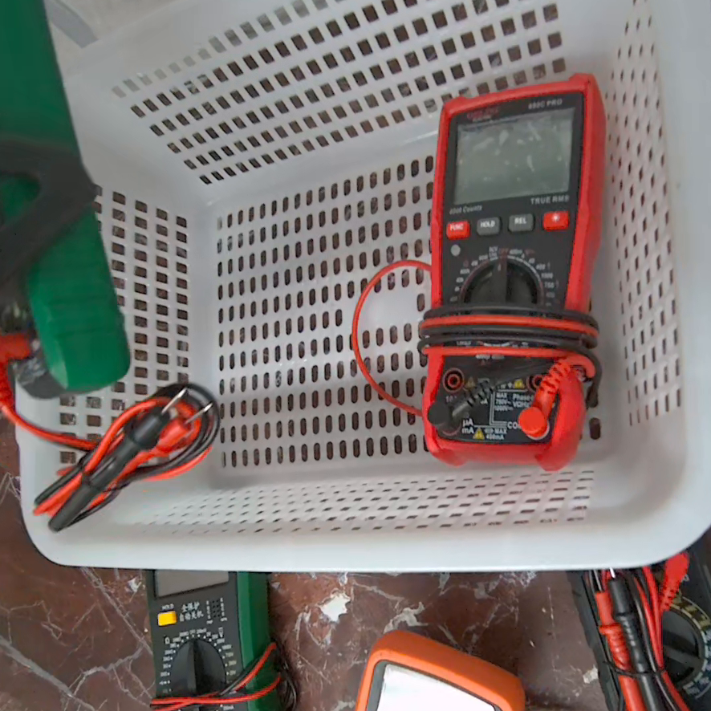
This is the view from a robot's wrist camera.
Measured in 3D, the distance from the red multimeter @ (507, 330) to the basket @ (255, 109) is 21.4 centimeters.
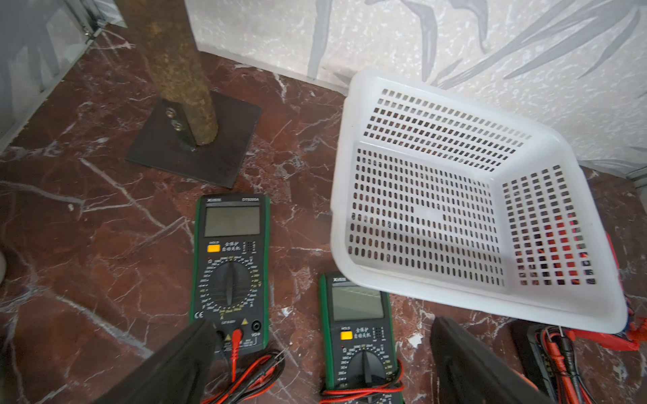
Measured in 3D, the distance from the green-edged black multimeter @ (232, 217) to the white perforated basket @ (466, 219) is 36.0 centimeters.
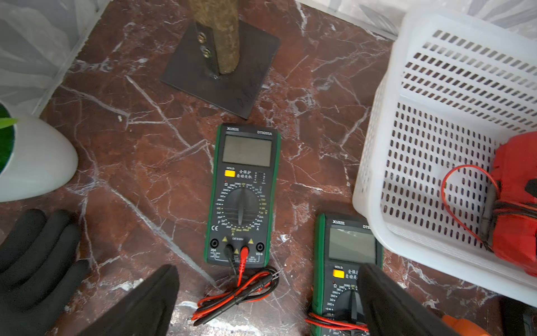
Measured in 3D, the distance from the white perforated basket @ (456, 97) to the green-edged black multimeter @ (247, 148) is 32.5 centimeters.
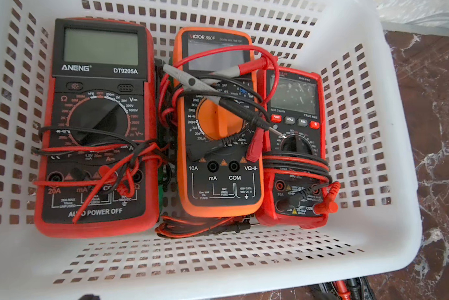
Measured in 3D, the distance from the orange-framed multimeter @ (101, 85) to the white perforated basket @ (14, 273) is 14.4 centimeters.
